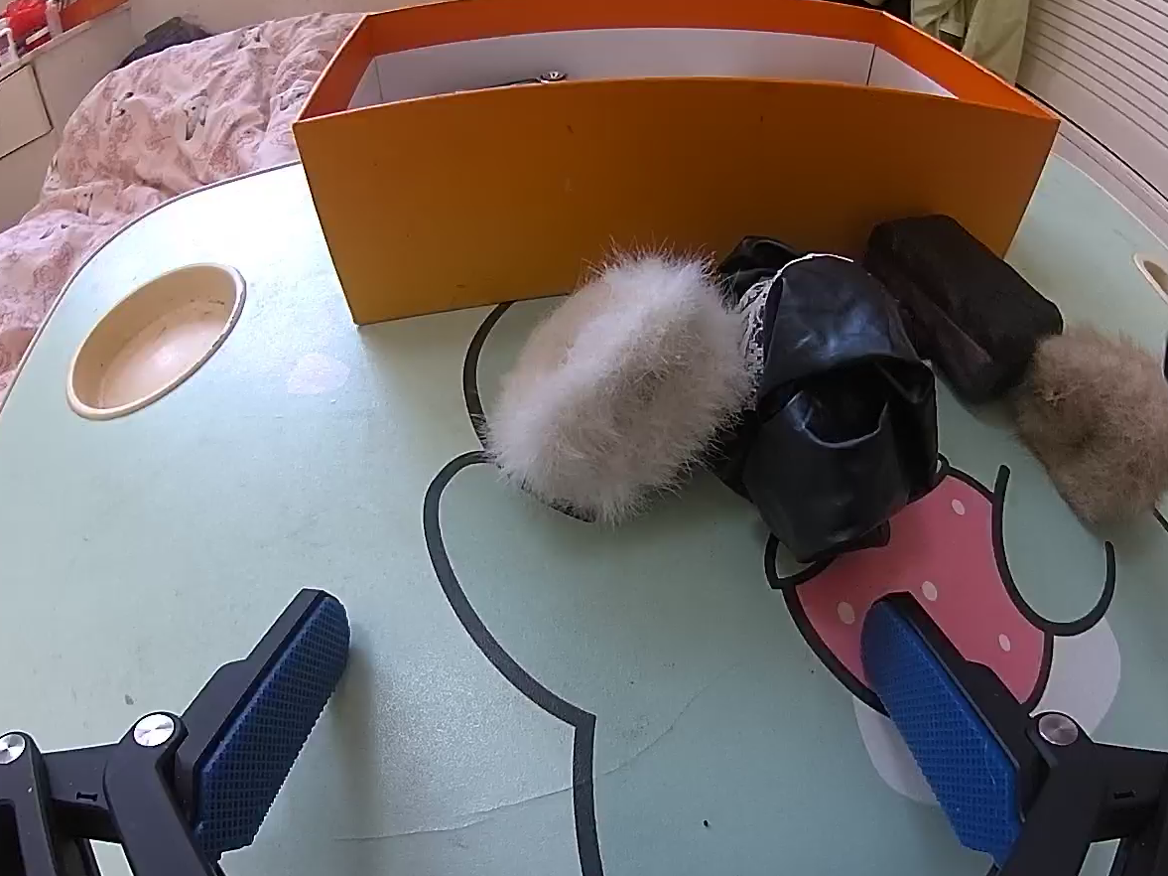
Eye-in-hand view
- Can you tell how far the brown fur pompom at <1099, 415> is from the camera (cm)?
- about 11.4 centimetres
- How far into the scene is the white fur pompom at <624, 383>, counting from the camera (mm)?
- about 105 millimetres
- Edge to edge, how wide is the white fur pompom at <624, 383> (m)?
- about 0.053 metres
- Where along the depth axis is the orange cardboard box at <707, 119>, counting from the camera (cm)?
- about 14.0 centimetres
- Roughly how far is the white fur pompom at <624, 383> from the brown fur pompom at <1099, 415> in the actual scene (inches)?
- about 4.7 inches
